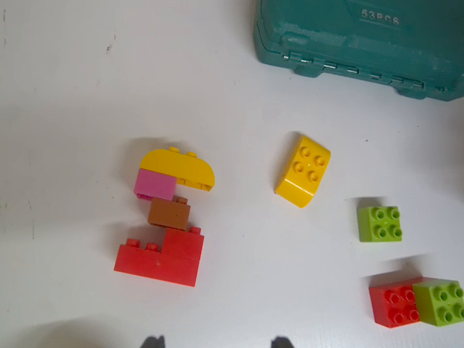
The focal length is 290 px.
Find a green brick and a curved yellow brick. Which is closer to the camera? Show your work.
Green brick: pixel (378, 221), depth ~ 27.8 cm
Curved yellow brick: pixel (188, 168), depth ~ 24.5 cm
Depths: 24.5 < 27.8
Closer to the camera: curved yellow brick
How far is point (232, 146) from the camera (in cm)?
28.6
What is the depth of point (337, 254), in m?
0.28
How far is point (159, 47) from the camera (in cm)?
29.1
